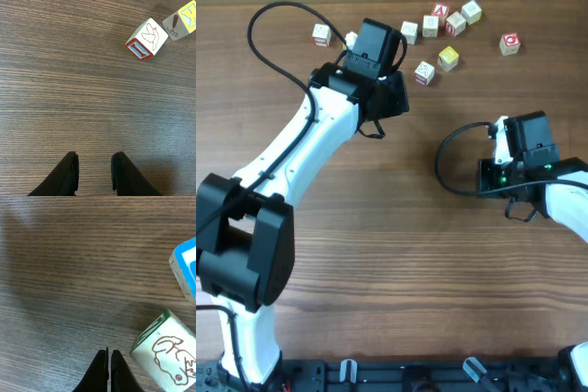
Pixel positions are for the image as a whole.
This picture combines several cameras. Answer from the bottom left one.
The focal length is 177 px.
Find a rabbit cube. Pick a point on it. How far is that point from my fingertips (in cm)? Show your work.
Where the fingertips would meet: at (108, 358), depth ≈ 9.5 cm
Rabbit cube: at (173, 356), depth ≈ 8.3 cm
Forward = object depth − fingertip depth = 8.3 − 9.5 = -1.2 cm
Right of the fingertips ≈ 3.1 cm
Down from the fingertips ≈ -0.5 cm
Straight-line distance = √(forward² + right² + down²) = √((-1.2)² + 3.1² + (-0.5)²) = 3.4 cm
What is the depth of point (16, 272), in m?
0.141
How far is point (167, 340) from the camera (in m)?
0.084
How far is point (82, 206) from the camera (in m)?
0.125
